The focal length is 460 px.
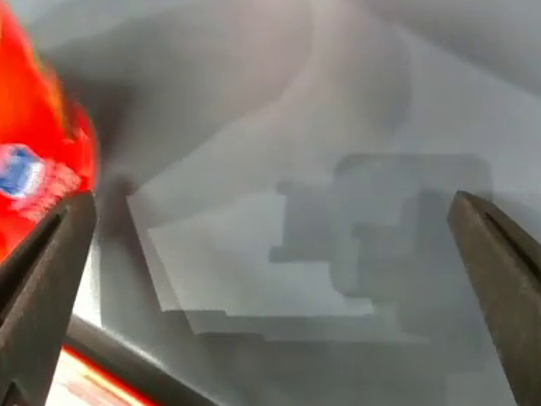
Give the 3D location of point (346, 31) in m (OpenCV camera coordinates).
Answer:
(0.026, -0.060, 0.167)

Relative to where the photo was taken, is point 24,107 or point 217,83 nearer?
point 24,107

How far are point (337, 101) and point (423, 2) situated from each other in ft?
0.173

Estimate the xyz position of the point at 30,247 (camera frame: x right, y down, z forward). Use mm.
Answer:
(-52, 10, 96)

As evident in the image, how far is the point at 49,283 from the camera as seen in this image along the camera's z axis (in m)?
0.093

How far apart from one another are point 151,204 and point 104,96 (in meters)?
0.040

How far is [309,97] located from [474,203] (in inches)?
2.46

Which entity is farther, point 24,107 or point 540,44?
point 540,44

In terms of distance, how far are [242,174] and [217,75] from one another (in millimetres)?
36

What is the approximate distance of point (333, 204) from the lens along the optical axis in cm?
14.7

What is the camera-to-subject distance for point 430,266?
14.5 centimetres

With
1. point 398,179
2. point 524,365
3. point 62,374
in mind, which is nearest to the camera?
point 524,365

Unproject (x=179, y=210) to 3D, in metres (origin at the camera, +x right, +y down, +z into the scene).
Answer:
(-0.028, 0.002, 0.140)

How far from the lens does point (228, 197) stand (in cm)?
14.3

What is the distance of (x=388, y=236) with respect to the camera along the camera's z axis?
0.479 ft

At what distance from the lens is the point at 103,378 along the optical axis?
125mm

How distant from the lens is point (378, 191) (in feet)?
0.493

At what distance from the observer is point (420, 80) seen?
0.539 feet

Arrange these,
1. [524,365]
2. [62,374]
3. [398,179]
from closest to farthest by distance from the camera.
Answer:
[524,365]
[62,374]
[398,179]

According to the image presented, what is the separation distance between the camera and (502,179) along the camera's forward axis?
15.7 cm

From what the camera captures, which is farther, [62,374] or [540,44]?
[540,44]

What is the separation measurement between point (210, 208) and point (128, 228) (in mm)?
25

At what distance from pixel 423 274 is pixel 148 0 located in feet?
0.426
